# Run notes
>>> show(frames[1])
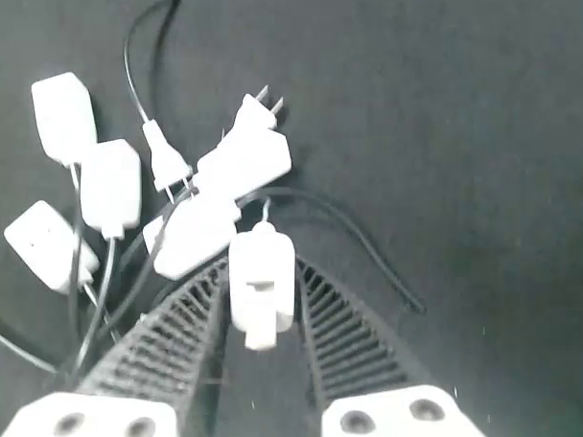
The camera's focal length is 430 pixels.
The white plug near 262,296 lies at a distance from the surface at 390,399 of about 4.9 cm.
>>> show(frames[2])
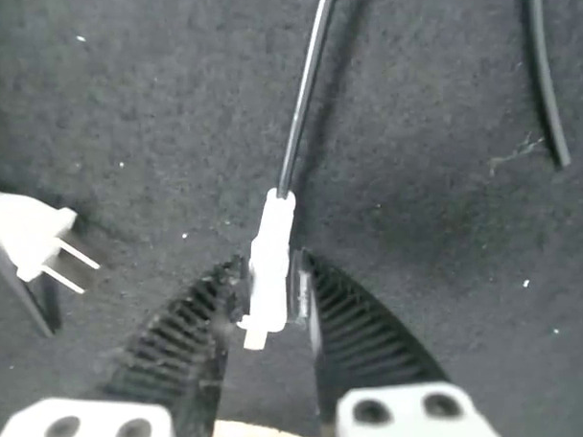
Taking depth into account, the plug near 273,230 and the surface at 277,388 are 7.3 cm apart.
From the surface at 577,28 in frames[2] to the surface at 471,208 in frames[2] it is 5.0 cm.
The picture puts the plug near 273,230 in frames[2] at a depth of 11.9 cm.
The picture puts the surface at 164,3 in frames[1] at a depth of 30.4 cm.
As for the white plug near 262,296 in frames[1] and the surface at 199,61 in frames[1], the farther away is the surface at 199,61 in frames[1].
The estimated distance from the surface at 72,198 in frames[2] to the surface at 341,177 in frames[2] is 7.7 cm.
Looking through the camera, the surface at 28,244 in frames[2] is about 12.2 cm away.
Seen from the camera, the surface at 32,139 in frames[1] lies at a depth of 27.9 cm.
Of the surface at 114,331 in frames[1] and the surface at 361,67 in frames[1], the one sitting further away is the surface at 361,67 in frames[1].
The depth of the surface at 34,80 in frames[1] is 29.0 cm.
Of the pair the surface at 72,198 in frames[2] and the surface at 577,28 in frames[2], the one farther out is the surface at 72,198 in frames[2].
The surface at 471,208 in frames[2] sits 12.2 cm from the camera.
